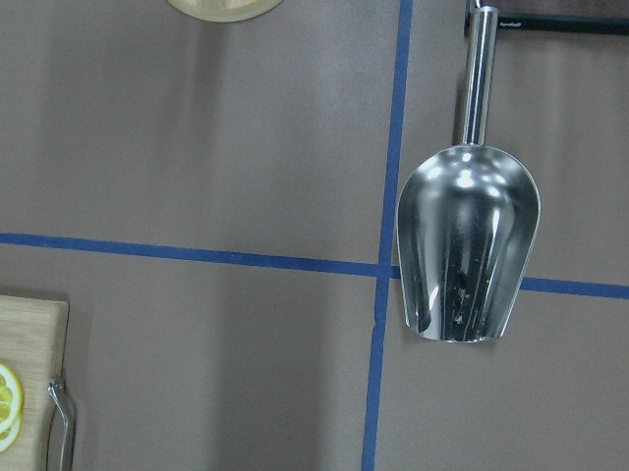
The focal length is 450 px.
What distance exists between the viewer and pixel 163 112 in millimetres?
384

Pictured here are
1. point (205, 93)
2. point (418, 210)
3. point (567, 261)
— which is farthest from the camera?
point (205, 93)

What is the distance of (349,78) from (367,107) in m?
0.03

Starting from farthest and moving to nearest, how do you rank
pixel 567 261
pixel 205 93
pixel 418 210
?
pixel 205 93
pixel 567 261
pixel 418 210

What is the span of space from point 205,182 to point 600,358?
33.6 centimetres

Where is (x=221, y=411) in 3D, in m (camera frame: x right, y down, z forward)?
(-0.075, 0.143, 0.364)

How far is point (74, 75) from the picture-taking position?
0.39 m

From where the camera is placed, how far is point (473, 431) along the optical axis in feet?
1.13

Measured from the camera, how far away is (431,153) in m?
0.36

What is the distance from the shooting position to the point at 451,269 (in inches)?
12.56

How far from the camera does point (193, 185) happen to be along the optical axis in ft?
1.24

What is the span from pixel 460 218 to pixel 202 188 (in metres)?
0.20

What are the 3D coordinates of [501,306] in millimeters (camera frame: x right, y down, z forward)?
(131, 51, 320)

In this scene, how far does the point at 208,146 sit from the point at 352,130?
0.392 feet

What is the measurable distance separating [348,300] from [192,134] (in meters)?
0.19

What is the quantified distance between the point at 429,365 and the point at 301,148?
20.0 centimetres

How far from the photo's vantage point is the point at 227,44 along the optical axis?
382 millimetres

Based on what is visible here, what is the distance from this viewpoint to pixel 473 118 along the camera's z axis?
1.029 feet

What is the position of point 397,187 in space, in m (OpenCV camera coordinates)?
(0.065, -0.037, 0.362)

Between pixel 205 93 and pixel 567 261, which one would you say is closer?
pixel 567 261

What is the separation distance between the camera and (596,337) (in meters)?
0.34

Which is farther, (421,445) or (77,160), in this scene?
(77,160)

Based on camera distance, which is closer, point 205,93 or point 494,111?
point 494,111
